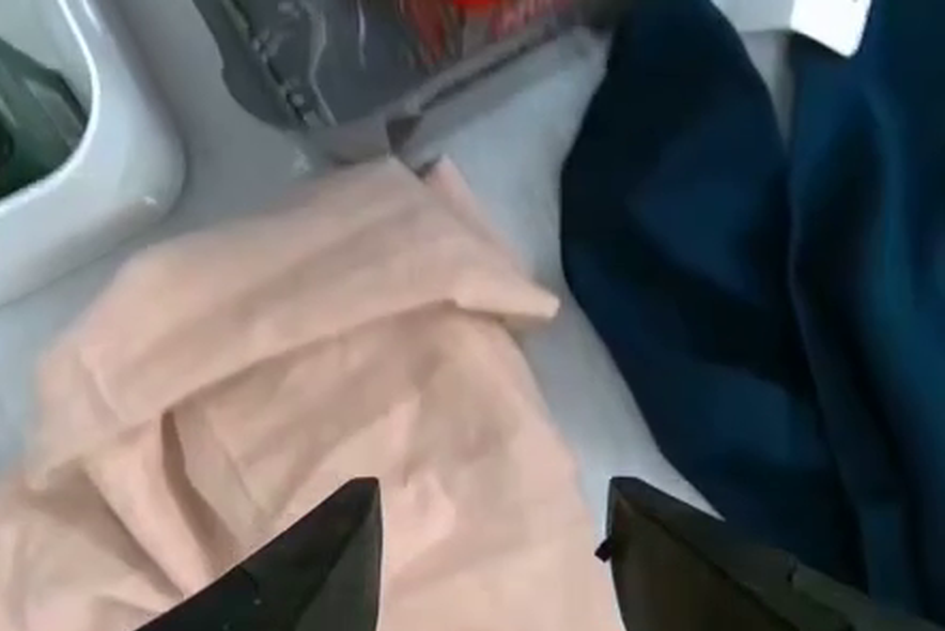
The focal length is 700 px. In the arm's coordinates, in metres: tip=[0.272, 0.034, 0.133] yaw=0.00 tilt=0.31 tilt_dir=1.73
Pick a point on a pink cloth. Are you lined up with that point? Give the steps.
Pink cloth: at (287, 360)
Where the gripper would land: (485, 430)
Offset right in the image ≈ -0.061 m
Offset up in the image ≈ 0.021 m
Image right, in the arm's axes = (cos(yaw), sin(yaw)) = (cos(0.00), sin(0.00)) = (1.000, 0.000)
Image up, in the arm's axes = (-sin(yaw), cos(yaw)) = (0.000, 1.000)
Move = offset right × image right + offset up × image up = -0.061 × (1.000, 0.000) + 0.021 × (0.000, 1.000) = (-0.061, 0.021) m
Goal = tip + move = (0.272, 0.034) + (-0.061, 0.021) = (0.211, 0.055) m
Distance to move = √((-0.061)² + 0.021²) = 0.065 m
Lined up (within 0.02 m)? 0.065 ≥ 0.02, so no
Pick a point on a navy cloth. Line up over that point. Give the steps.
Navy cloth: at (839, 287)
Where the gripper would land: (485, 430)
Offset right in the image ≈ 0.115 m
Offset up in the image ≈ 0.046 m
Image right, in the arm's axes = (cos(yaw), sin(yaw)) = (cos(0.00), sin(0.00)) = (1.000, 0.000)
Image up, in the arm's axes = (-sin(yaw), cos(yaw)) = (0.000, 1.000)
Move = offset right × image right + offset up × image up = 0.115 × (1.000, 0.000) + 0.046 × (0.000, 1.000) = (0.115, 0.046) m
Goal = tip + move = (0.272, 0.034) + (0.115, 0.046) = (0.387, 0.080) m
Distance to move = √(0.115² + 0.046²) = 0.124 m
Lined up before moving (within 0.02 m)? 0.124 ≥ 0.02, so no
